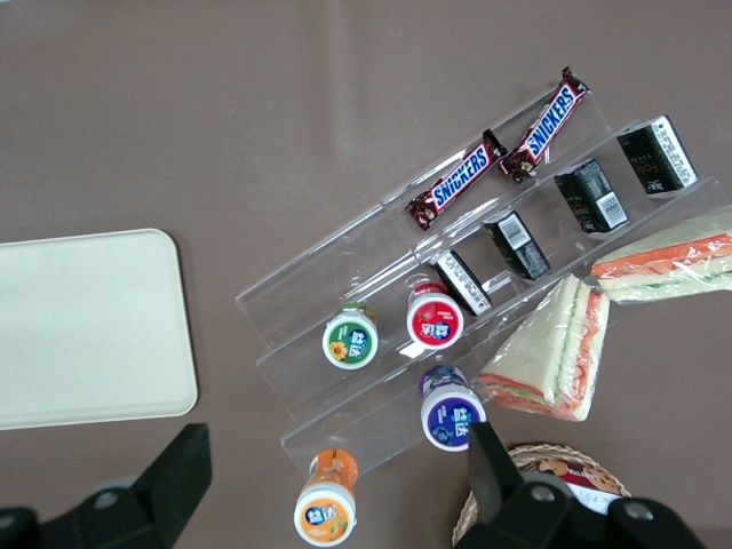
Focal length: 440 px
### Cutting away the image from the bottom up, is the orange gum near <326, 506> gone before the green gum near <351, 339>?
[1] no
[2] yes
2

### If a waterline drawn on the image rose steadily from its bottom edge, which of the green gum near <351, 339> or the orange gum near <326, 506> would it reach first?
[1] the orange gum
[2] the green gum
1

